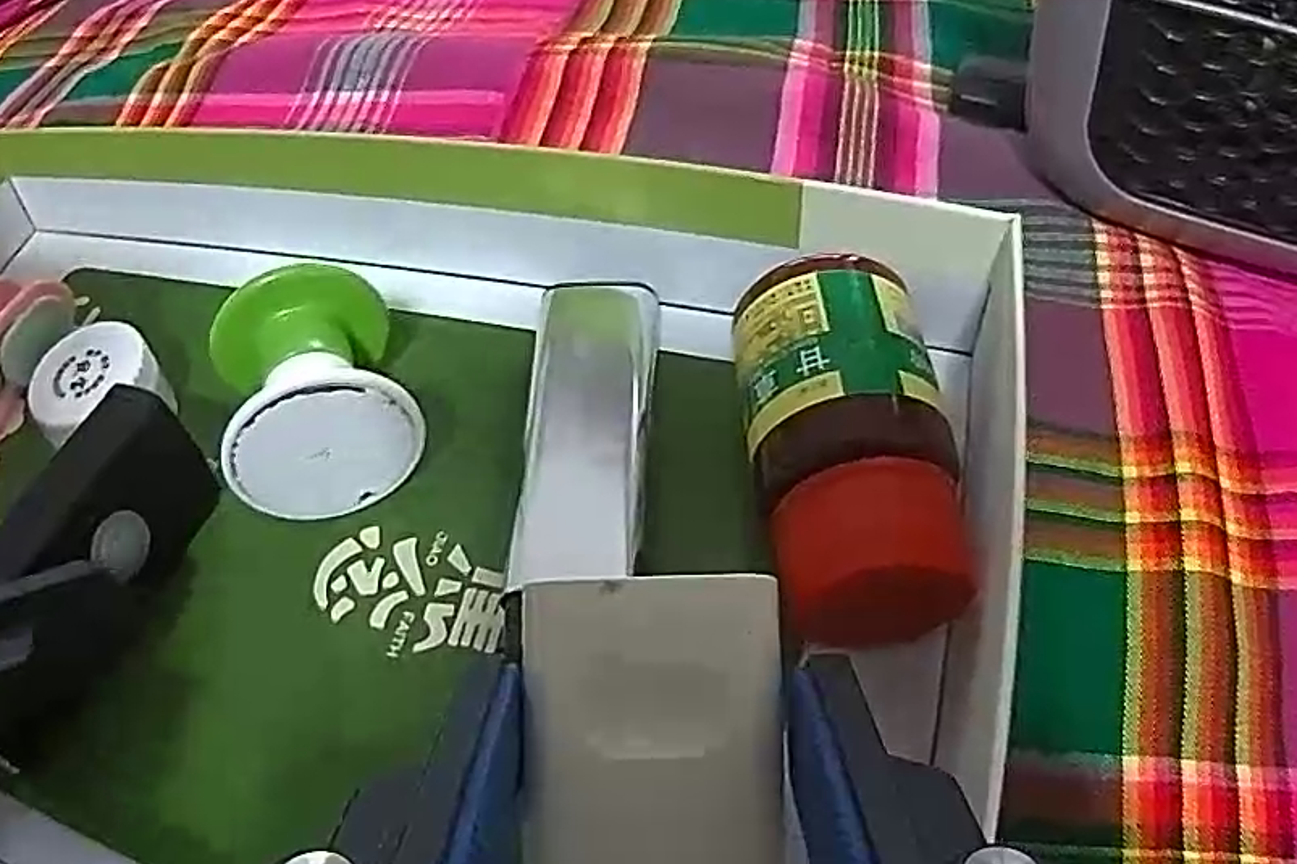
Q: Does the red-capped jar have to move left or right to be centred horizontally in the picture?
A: left
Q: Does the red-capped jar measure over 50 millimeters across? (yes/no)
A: No
